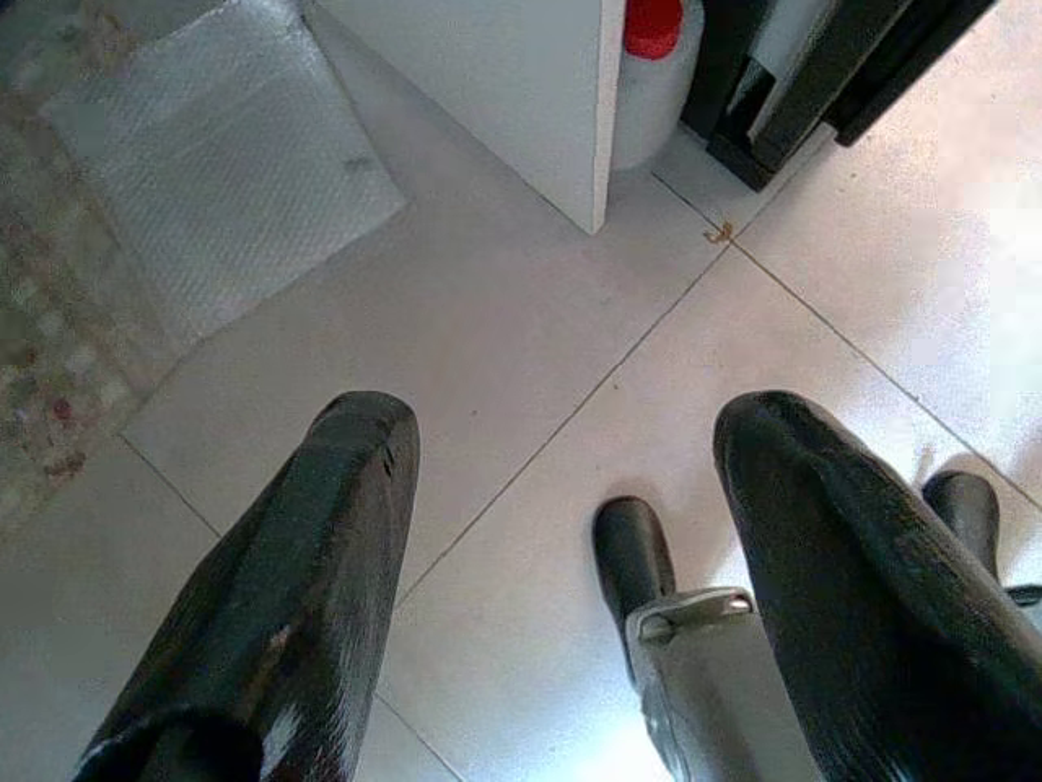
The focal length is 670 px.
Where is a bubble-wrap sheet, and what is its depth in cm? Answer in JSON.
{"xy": [225, 155], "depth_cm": 68.5}
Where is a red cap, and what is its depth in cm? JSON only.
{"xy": [645, 41], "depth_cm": 42.9}
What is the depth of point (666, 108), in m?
0.52
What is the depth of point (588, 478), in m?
0.65
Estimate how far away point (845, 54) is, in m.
0.42
